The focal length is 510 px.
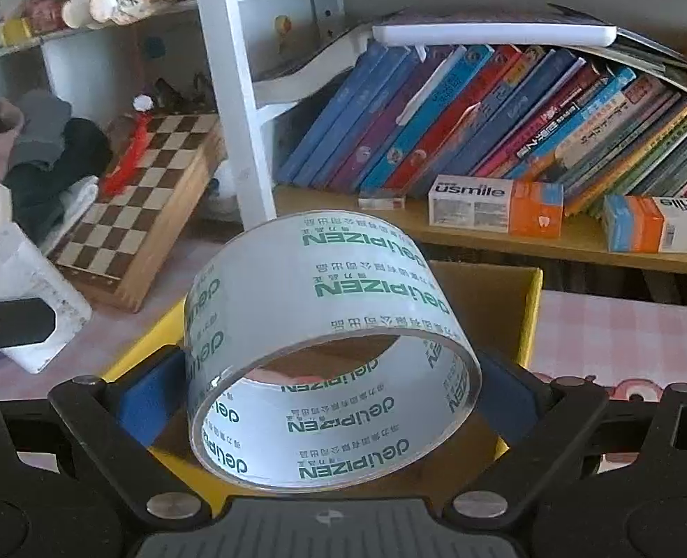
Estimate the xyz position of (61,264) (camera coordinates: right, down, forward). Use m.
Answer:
(-0.335, -0.012, 0.560)

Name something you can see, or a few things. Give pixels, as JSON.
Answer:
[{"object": "tape roll", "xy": [327, 344]}]

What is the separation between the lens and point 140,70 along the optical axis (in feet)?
2.906

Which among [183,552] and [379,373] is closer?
[183,552]

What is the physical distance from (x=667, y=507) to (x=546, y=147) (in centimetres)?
52.6

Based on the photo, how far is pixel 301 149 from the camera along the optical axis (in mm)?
641

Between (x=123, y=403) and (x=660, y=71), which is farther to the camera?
(x=660, y=71)

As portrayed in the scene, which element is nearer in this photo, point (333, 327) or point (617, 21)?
point (333, 327)

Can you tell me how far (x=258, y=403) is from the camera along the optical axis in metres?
0.144

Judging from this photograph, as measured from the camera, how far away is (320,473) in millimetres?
138

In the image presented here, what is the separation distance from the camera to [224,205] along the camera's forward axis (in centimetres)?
70.9

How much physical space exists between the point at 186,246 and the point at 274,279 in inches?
22.68

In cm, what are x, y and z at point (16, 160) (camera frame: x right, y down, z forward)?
(-43.8, -15.0, 58.7)

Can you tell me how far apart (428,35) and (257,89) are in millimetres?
230

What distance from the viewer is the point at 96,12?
466 millimetres

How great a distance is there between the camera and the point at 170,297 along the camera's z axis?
570 millimetres

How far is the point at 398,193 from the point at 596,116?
0.245 metres

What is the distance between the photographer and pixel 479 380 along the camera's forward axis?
0.395 ft
